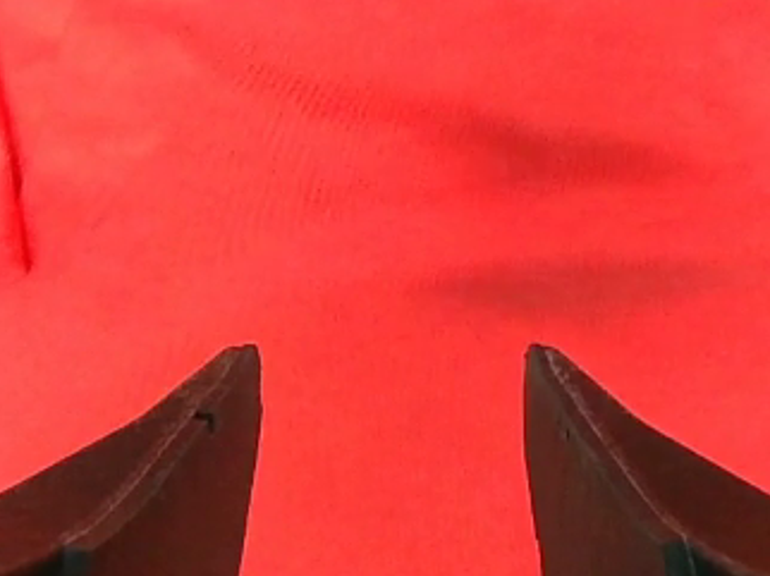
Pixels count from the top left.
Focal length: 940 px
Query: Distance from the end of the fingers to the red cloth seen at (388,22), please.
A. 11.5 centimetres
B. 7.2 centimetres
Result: A
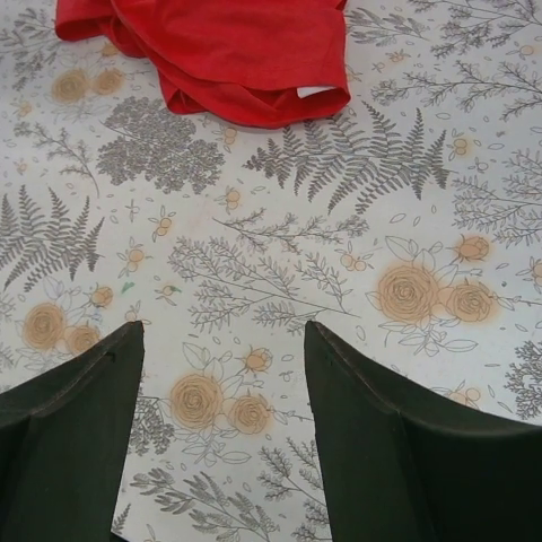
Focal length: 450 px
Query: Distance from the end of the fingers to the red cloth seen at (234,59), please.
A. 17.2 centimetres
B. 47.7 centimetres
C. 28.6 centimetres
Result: C
